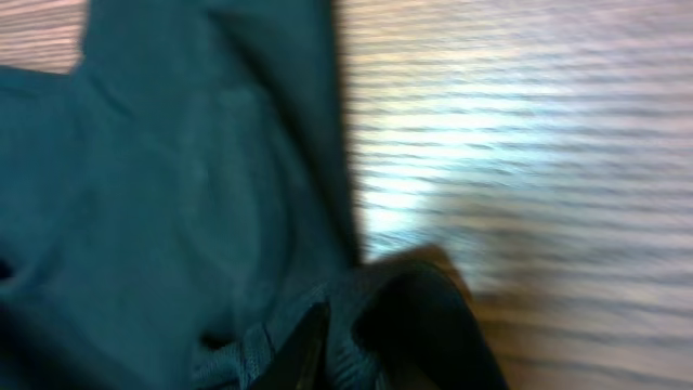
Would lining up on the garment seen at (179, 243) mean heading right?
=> No.
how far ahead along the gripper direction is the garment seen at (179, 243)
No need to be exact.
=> Estimated 5 cm.
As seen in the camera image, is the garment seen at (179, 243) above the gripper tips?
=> Yes.
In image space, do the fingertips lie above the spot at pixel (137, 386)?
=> Yes.
